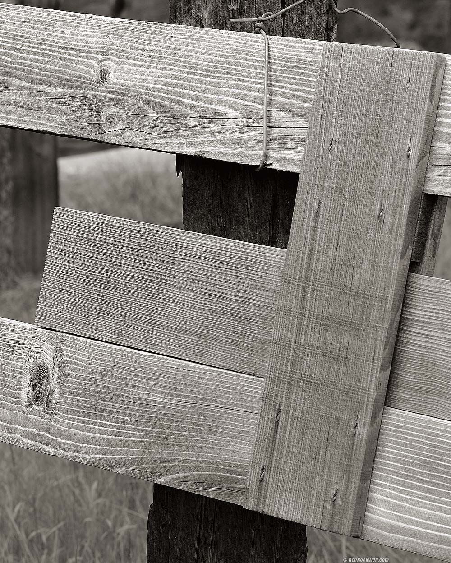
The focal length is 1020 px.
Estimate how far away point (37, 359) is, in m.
1.380
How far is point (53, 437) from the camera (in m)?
1.366
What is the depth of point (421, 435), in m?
1.220
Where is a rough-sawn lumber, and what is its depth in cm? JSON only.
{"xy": [344, 283], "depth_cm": 124.6}
